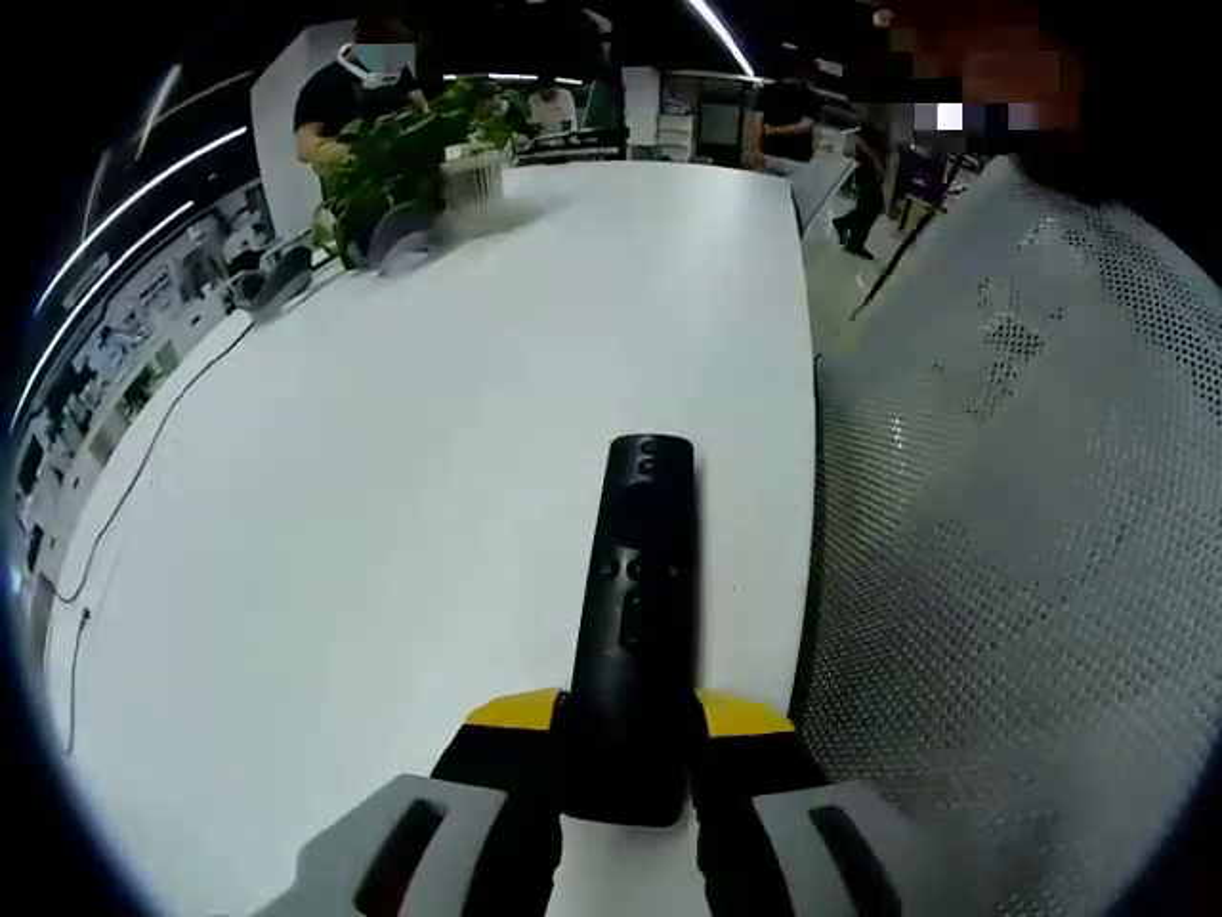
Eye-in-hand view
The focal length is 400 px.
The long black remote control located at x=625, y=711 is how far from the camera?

Roughly 10.0 centimeters from the viewpoint.

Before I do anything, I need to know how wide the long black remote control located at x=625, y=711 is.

I'd estimate 3.6 centimeters.

